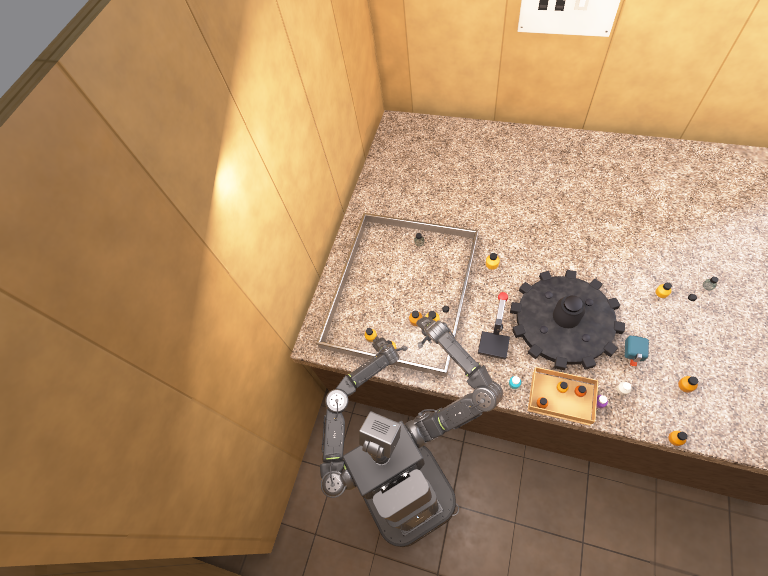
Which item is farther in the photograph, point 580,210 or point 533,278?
point 580,210

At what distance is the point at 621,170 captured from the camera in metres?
2.61

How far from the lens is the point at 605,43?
2.45m

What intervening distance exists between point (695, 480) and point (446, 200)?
1.95 meters

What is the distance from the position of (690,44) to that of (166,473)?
3.01m

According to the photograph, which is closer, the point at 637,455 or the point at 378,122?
the point at 637,455

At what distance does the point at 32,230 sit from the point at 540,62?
257.1cm

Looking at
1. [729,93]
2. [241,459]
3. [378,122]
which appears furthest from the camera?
[378,122]

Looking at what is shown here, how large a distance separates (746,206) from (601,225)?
726 millimetres

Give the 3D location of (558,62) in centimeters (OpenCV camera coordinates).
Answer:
(96.7, -124.9, 260.7)

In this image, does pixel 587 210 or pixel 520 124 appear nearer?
pixel 587 210

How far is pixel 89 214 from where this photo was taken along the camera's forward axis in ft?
3.71

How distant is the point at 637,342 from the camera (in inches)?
80.57

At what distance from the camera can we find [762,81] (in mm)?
2400

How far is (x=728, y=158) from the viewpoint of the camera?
2.56 m

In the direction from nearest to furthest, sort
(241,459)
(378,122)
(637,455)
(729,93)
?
1. (241,459)
2. (637,455)
3. (729,93)
4. (378,122)

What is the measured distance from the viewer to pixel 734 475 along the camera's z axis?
2153 millimetres

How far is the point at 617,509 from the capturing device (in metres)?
2.60

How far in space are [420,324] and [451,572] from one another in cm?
155.7

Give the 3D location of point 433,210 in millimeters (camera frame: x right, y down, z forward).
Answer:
(277, -434, 2633)

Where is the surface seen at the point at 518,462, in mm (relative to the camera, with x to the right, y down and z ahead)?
(793, 1029, 2774)

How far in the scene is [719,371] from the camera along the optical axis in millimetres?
2037

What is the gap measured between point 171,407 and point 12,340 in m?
0.64
